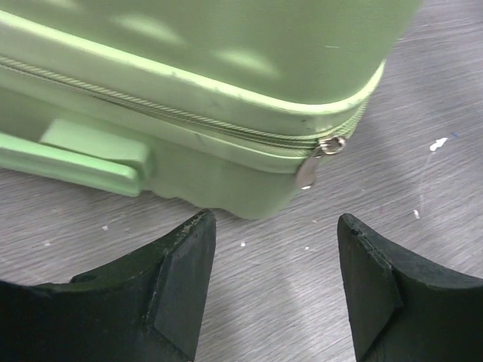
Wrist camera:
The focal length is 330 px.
Prompt: From the camera's view, which of the two is not the rightmost: the luggage at pixel [189, 99] or the zip at pixel [302, 146]?
Response: The luggage.

Prompt: After a horizontal mirror of the image, is the zip at pixel [302, 146] found to the right or left of the luggage at pixel [189, 99]?
Response: Left.

